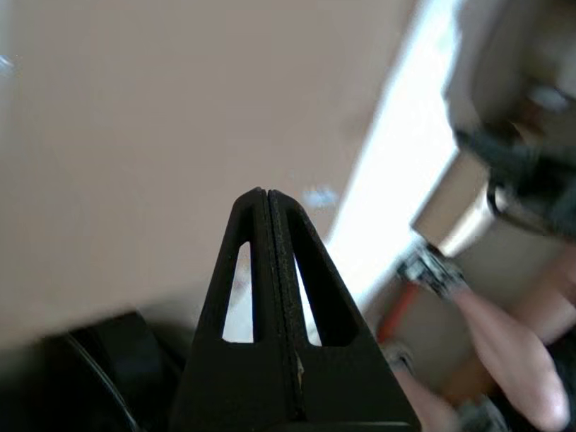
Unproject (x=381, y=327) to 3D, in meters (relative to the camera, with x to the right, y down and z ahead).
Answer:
(0.246, 0.300, 1.270)

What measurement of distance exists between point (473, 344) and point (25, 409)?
3.284 ft

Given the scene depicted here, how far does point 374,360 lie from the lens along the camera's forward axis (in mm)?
84

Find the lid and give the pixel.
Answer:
[113, 126]

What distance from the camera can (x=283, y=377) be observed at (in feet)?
0.256

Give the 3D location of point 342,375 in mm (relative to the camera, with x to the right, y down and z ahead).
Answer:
(9, 27, 80)

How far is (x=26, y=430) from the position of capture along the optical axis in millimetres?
416

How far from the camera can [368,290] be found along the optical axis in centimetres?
113.6

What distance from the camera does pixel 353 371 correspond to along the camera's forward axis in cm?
8.1

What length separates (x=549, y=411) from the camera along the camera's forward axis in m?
1.001

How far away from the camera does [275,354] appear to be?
0.082 m

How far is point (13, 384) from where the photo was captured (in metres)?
0.445
